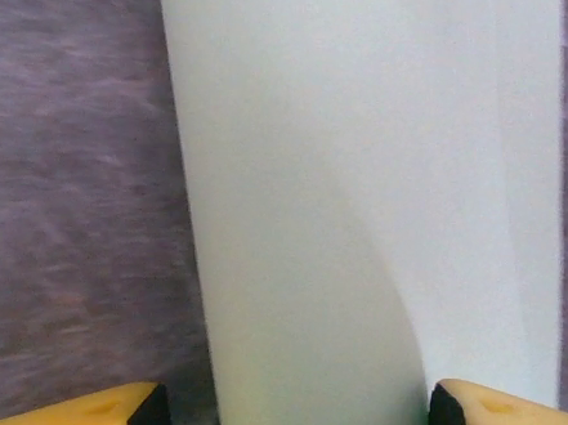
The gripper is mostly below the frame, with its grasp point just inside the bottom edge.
Input: distance from camera to the creased pale green paper sheet at (349, 129)?
Output: Approximately 99 mm
Input: Can you confirm the jaws are lined up with the creased pale green paper sheet at (349, 129) to within 20 mm?
Output: No
